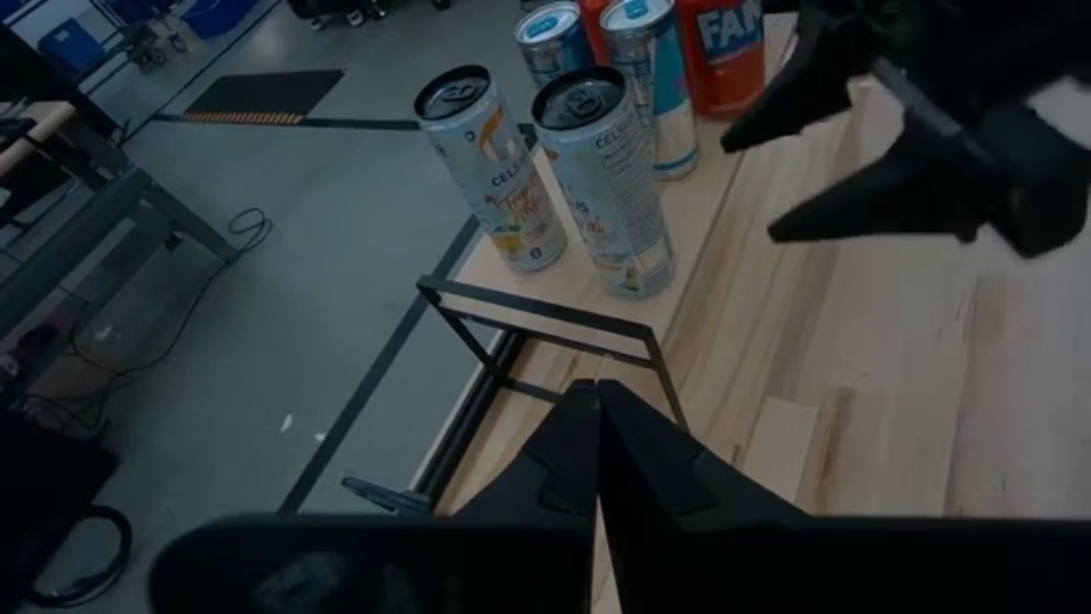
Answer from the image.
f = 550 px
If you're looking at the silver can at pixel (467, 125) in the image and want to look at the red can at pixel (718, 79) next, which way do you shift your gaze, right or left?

right

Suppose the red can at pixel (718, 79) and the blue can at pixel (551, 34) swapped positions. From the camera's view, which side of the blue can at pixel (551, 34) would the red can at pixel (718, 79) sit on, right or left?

left

